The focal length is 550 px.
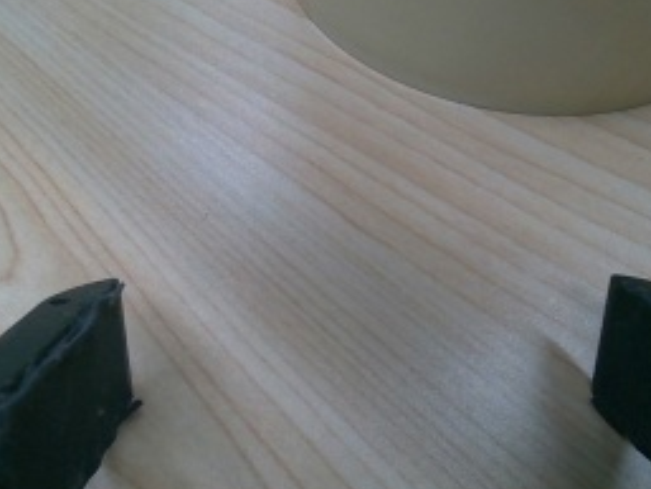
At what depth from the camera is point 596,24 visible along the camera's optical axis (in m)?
0.11

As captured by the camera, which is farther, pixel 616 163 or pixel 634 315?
pixel 616 163

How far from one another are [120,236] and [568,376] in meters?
0.09

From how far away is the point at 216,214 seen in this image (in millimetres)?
118

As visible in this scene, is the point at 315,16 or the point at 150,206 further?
the point at 315,16

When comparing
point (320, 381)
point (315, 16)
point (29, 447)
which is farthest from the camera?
point (315, 16)

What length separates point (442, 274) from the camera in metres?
0.11

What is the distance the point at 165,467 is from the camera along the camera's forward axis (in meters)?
0.09

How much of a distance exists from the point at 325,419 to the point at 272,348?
17 mm

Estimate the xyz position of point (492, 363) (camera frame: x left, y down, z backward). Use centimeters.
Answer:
(-3.1, 2.2, -10.3)

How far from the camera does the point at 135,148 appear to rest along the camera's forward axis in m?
0.13

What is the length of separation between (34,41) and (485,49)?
114 mm

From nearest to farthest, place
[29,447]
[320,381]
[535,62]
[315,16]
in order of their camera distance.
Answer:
[29,447] → [320,381] → [535,62] → [315,16]

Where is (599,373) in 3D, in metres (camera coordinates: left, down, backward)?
(-0.047, 0.022, -0.094)

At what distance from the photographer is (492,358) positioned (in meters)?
0.10

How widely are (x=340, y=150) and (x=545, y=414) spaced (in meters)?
0.07

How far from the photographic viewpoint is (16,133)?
5.06 inches

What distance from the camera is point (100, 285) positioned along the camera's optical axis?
0.274 feet

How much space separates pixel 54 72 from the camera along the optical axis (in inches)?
5.47

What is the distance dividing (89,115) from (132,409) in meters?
0.07

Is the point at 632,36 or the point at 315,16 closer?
the point at 632,36

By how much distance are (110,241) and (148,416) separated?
1.51 inches

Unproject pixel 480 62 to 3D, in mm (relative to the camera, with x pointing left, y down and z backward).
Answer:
(-34, -41, -125)
